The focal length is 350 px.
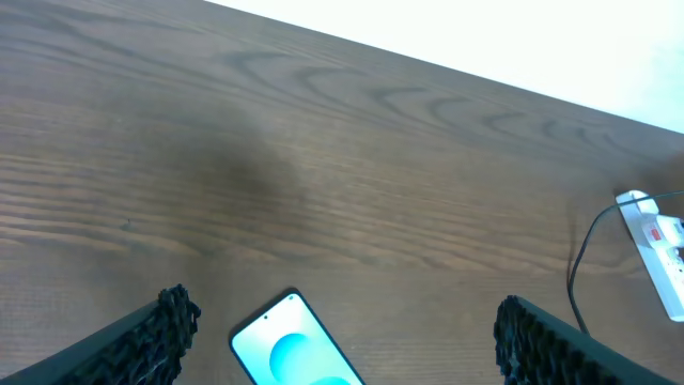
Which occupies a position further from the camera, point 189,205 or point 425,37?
point 425,37

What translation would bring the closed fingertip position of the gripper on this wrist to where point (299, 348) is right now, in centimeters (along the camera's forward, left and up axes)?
(21.3, 3.9, -10.5)

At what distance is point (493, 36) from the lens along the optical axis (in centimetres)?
54.8

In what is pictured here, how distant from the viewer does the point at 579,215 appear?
543mm

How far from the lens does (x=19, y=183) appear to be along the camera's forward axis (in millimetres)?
297

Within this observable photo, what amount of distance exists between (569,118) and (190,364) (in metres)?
0.732

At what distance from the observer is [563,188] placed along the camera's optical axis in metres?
0.559

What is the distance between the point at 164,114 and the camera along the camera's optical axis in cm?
37.3

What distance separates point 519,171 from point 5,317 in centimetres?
60.8

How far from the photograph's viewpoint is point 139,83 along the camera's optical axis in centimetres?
37.9

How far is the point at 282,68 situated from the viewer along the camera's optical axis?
18.15 inches

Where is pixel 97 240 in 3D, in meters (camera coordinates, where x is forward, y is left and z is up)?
(0.299, 0.215, -0.041)

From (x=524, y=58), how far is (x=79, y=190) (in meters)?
0.655

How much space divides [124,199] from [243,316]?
155mm

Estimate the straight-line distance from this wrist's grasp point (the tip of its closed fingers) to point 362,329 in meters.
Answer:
0.271

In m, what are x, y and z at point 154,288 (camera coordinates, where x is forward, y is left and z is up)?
(0.298, 0.165, -0.083)

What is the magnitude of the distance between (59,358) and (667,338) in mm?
687

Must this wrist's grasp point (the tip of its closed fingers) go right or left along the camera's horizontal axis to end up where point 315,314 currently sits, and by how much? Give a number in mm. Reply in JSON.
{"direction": "left", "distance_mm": 27}

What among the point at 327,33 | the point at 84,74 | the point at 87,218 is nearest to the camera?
the point at 87,218

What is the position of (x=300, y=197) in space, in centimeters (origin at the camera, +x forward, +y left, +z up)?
(38.7, 4.9, -0.5)

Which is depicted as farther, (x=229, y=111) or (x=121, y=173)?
(x=229, y=111)

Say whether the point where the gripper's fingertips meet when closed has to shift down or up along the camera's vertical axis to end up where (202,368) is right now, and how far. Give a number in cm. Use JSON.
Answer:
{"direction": "down", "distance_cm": 11.1}

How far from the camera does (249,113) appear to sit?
1.350ft

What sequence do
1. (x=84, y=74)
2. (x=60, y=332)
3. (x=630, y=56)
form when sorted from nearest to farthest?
(x=60, y=332) → (x=84, y=74) → (x=630, y=56)

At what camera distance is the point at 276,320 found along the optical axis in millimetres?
312

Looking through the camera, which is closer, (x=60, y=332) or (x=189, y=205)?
(x=60, y=332)

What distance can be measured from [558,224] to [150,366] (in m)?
0.567
